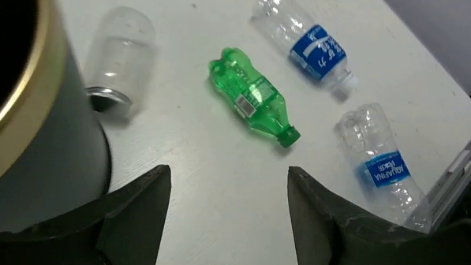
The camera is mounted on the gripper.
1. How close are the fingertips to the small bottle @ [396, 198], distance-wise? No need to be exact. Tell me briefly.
Something like 37 centimeters.
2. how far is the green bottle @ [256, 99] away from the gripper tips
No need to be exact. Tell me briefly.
27 centimeters from the fingertips.
